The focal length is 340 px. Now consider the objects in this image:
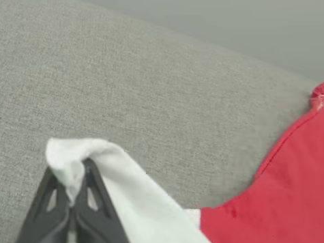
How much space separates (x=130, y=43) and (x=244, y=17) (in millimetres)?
405

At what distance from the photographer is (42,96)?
21.7 centimetres

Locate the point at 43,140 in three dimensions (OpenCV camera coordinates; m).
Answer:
(-0.069, 0.011, 0.190)

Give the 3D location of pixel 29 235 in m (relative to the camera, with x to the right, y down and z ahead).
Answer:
(-0.028, 0.025, 0.067)

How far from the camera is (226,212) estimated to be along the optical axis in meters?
0.21

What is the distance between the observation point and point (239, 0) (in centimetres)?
66.0

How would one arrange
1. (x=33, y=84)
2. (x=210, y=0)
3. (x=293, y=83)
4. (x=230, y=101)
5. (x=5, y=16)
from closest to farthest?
(x=33, y=84) < (x=5, y=16) < (x=230, y=101) < (x=293, y=83) < (x=210, y=0)

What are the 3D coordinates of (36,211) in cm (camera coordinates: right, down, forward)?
(-3.0, 2.2, 7.6)

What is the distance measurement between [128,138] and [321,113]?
20.8 cm

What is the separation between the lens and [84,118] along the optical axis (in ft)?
0.72

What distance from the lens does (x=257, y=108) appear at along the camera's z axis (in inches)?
12.92

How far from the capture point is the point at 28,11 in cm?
29.9

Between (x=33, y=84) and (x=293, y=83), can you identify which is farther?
(x=293, y=83)

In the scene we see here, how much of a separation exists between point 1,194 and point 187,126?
149 mm

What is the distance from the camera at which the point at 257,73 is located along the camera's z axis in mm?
401

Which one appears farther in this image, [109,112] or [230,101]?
[230,101]

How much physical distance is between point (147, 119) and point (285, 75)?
9.68 inches

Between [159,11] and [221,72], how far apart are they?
1.127 ft

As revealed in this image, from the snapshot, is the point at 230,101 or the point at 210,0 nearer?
the point at 230,101

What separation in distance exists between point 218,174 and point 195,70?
0.13 meters

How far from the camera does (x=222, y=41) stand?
0.70m

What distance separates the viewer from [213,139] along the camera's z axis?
0.862ft

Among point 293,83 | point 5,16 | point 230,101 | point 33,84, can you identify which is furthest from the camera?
point 293,83
